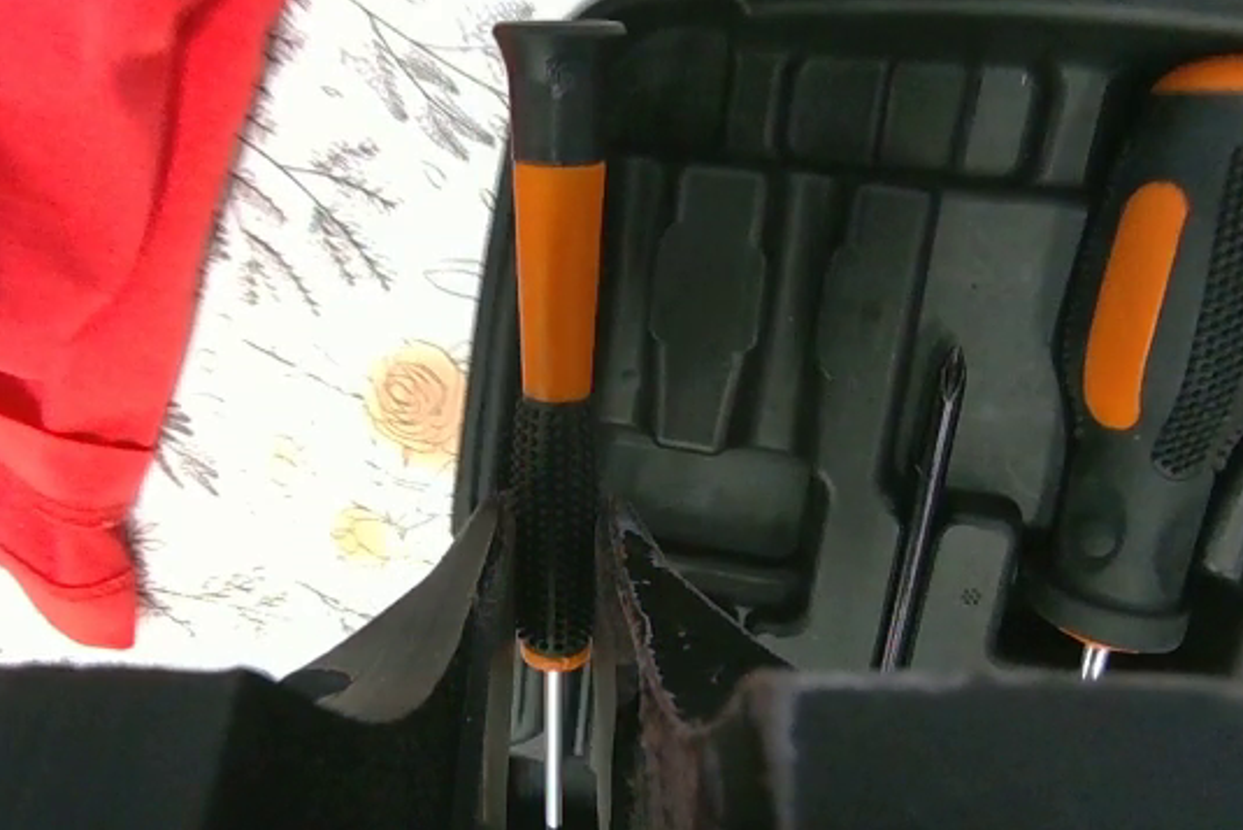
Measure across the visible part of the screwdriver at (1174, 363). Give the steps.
Real size ~ 9.6 cm
Endpoints: (1141, 651), (1211, 58)
Size in pixels = sqrt((1211 - 1141)**2 + (651 - 58)**2) = 597 px
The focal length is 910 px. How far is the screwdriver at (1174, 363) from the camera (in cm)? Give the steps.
Distance from the camera = focal length * real size / size in pixels = 910 * 9.6 / 597 = 14.6 cm
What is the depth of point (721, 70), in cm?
15.8
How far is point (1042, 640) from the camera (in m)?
0.166
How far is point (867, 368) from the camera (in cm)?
15.9
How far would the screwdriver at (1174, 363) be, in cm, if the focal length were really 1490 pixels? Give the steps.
Distance from the camera = focal length * real size / size in pixels = 1490 * 9.6 / 597 = 24.0 cm
